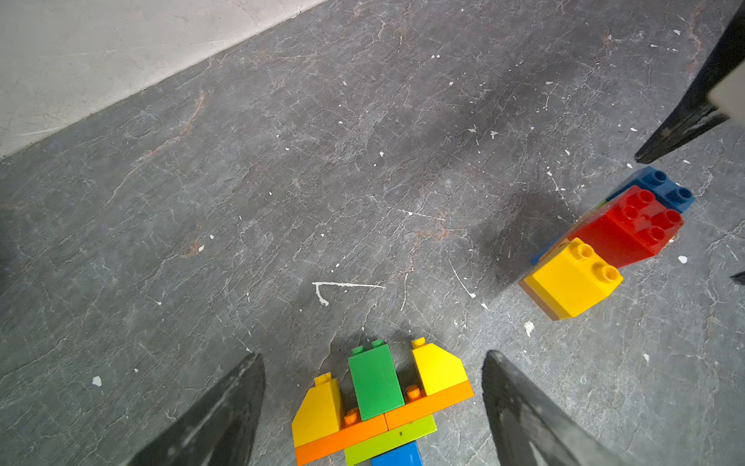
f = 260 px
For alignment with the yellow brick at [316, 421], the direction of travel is left.
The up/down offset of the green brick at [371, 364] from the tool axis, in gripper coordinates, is 8.3 centimetres down.
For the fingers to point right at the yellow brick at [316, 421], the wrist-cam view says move down.
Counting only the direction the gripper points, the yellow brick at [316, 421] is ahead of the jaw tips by 3.9 centimetres.
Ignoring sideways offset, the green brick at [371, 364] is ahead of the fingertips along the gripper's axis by 6.3 centimetres.
